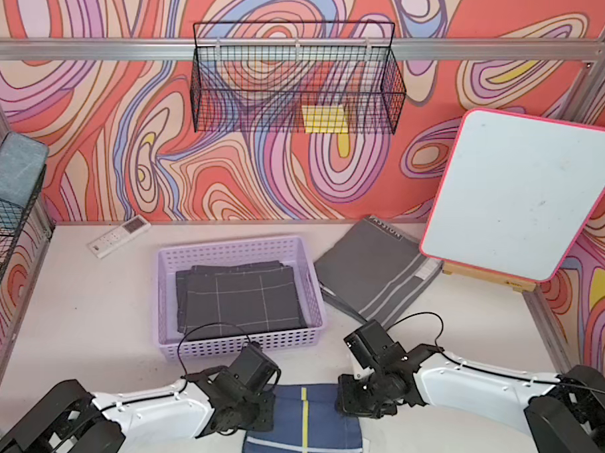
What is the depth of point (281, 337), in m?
0.95
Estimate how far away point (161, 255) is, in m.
1.07
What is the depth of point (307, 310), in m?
1.05
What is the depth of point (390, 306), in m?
1.05
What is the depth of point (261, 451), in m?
0.86
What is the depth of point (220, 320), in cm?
100.4
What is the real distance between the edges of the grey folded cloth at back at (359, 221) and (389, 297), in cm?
22.4
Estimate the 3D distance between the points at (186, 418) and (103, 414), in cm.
13.0
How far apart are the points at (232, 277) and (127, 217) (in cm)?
35.2
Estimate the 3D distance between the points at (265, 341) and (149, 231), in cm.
44.9
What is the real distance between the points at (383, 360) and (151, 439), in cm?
36.4
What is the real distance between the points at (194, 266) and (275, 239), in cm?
19.6
